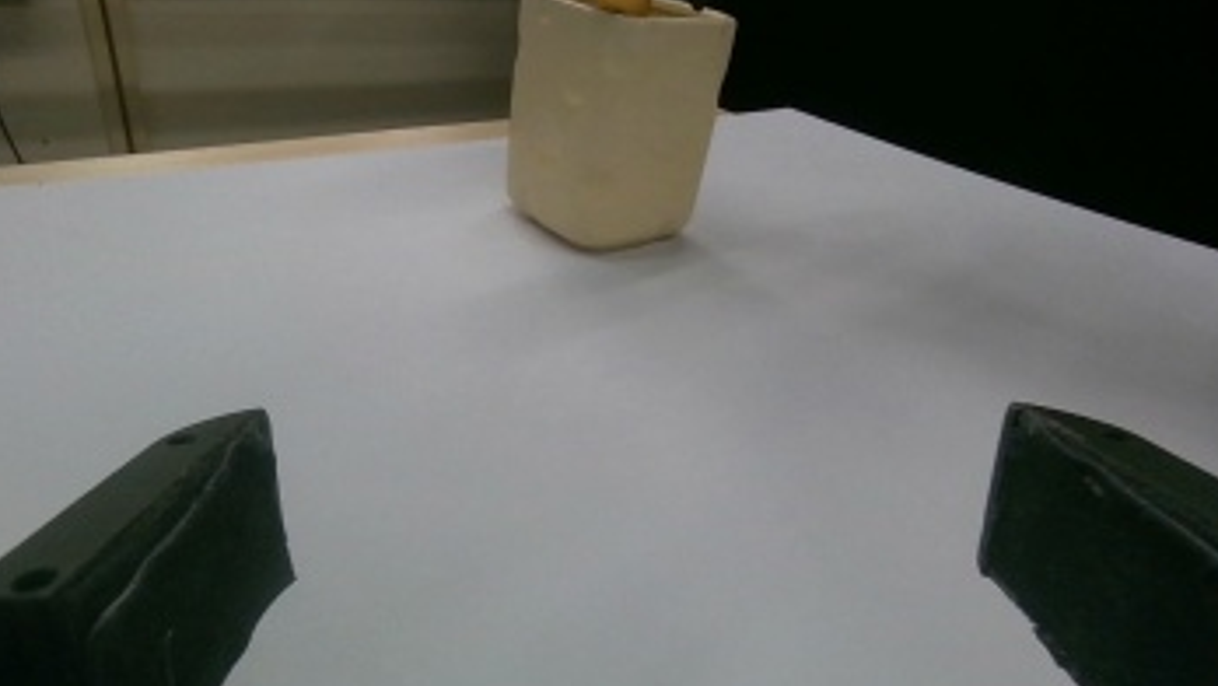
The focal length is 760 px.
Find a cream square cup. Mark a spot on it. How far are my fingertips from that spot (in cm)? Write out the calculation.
Where the fingertips would meet: at (621, 439), depth ~ 11.4 cm
Cream square cup: at (614, 89), depth ~ 32.6 cm
Ahead = object depth - fingertip depth = 32.6 - 11.4 = 21.2 cm
Right of the fingertips ~ 1.5 cm
Down from the fingertips ~ -13.6 cm
Straight-line distance = sqrt(ahead**2 + right**2 + down**2) = sqrt(21.2**2 + 1.5**2 + (-13.6)**2) = 25.2 cm
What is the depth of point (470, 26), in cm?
167.3
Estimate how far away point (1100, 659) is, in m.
0.08
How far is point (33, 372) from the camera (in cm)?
24.7
